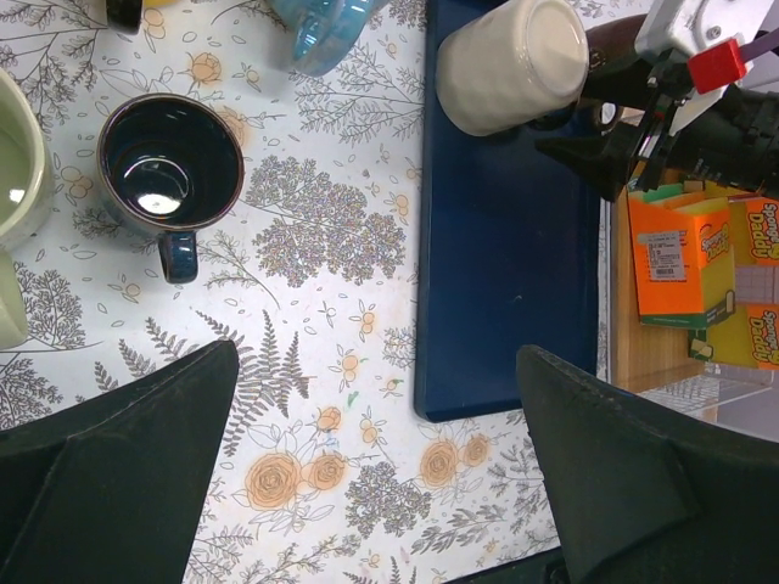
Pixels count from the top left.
<question>The orange packs at <670, 251> would fall on which page of a book spread, right or left, if the image is printed as-is?
A: left
B: right</question>
<answer>B: right</answer>
<question>Should I tell a person facing the camera to turn to their left from the orange packs at <670, 251> to find the dark blue mug at <167, 168>?
A: yes
B: no</question>
<answer>B: no</answer>
<question>Towing the dark blue mug at <167, 168> and the orange packs at <670, 251> away from the lens together, is the orange packs at <670, 251> the trailing one?
A: yes
B: no</question>
<answer>B: no</answer>
<question>Using a camera frame where z increases straight out from the lens, is the z value of the dark blue mug at <167, 168> smaller than that of the orange packs at <670, 251>?
A: no
B: yes</question>
<answer>B: yes</answer>
